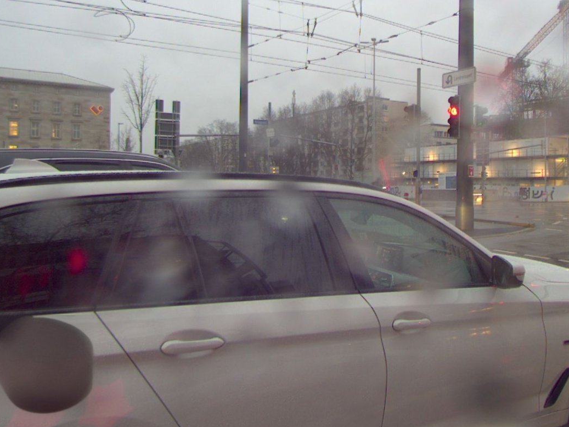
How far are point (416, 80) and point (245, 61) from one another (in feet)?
32.2

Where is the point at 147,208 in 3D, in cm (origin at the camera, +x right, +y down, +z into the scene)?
(-52, -2, 206)

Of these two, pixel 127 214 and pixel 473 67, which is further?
pixel 473 67

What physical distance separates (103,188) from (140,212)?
6.5 inches

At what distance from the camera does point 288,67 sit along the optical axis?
22905 millimetres

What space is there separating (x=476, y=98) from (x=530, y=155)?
68213 millimetres

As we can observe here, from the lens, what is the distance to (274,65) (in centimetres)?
2284

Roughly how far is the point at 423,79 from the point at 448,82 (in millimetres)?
683

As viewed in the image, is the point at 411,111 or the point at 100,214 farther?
the point at 411,111

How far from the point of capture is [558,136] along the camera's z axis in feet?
246

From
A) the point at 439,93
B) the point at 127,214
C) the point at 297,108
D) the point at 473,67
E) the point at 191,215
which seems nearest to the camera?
the point at 127,214

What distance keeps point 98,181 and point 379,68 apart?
1383cm

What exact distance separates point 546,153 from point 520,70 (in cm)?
6702

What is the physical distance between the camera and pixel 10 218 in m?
1.85

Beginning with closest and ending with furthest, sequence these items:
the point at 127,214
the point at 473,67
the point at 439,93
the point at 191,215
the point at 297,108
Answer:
the point at 127,214 → the point at 191,215 → the point at 473,67 → the point at 439,93 → the point at 297,108

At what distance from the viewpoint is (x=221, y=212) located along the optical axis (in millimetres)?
2221

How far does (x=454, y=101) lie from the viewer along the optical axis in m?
14.6

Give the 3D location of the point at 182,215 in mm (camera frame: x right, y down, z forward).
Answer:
(-413, 6, 2210)

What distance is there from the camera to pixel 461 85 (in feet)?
47.0

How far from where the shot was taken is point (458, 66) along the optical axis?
1428cm

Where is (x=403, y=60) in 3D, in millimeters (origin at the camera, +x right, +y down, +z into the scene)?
(3302, -4075, 14635)

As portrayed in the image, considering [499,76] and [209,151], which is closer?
[209,151]

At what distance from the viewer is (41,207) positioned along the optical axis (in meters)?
1.91
